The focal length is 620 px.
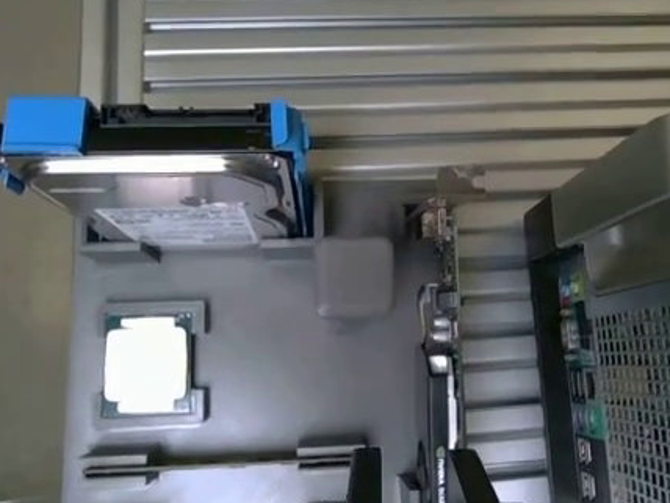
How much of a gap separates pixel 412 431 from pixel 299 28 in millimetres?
255

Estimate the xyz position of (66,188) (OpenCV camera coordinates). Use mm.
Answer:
(-99, -23, 232)

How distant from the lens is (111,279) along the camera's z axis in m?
0.347

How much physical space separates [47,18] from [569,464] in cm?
137.0

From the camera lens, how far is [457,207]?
0.370 metres

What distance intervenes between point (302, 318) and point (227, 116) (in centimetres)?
16.1

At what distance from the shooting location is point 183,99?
0.382 meters

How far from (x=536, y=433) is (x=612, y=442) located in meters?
0.066

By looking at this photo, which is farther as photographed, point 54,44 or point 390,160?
point 54,44

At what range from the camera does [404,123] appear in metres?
0.380

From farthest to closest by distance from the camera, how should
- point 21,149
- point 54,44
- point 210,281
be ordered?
point 54,44
point 210,281
point 21,149

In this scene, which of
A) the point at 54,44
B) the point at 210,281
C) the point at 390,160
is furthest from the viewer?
the point at 54,44

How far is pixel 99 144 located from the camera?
210 mm

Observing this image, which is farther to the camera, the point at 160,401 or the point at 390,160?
the point at 390,160

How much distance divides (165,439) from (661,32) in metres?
0.401

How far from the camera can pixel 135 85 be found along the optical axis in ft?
1.248

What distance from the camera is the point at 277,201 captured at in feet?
0.853

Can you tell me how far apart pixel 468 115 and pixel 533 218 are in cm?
8.1

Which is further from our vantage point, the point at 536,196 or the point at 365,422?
the point at 536,196

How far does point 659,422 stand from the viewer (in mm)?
245

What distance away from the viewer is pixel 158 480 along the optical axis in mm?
330

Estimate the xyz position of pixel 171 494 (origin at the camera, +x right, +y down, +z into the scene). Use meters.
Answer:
(-0.085, 0.127, 0.329)

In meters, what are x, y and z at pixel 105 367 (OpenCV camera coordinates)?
(-0.120, 0.061, 0.330)
